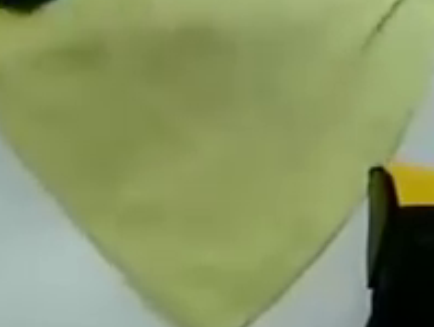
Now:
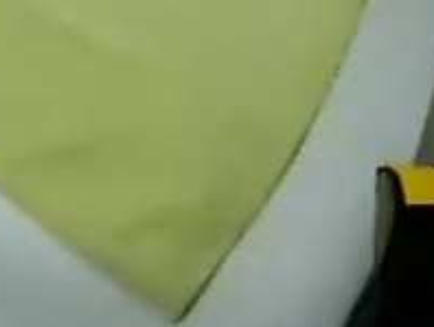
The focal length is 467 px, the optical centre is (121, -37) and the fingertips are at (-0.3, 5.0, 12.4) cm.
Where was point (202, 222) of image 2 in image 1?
[244, 283]
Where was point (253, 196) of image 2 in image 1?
[286, 273]
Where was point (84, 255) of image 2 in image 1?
[141, 294]
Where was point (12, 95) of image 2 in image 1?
[106, 159]
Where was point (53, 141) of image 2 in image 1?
[134, 201]
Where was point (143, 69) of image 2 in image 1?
[215, 161]
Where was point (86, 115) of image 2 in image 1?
[164, 186]
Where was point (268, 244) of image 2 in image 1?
[291, 313]
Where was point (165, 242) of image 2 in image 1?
[209, 295]
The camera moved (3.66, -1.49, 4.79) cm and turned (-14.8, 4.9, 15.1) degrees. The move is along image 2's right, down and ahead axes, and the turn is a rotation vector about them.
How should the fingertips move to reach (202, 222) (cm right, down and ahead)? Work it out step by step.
In image 1: (244, 283)
Lens distortion: too large to triangulate
Depth by eye ≈ 14.4 cm
Right of the camera ≈ 2.8 cm
Down from the camera ≈ 9.1 cm
Offset = (right, down, depth) − fingertips = (2.8, 9.1, 14.4) − (-0.3, 5.0, 12.4) = (3.1, 4.1, 2.0) cm
Between the fingers? no
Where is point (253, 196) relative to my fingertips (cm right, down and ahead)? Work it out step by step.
In image 1: (286, 273)
Lens distortion: too large to triangulate
Depth by eye ≈ 14.8 cm
Right of the camera ≈ 4.7 cm
Down from the camera ≈ 8.4 cm
Offset = (right, down, depth) − fingertips = (4.7, 8.4, 14.8) − (-0.3, 5.0, 12.4) = (5.0, 3.4, 2.4) cm
Between the fingers? no
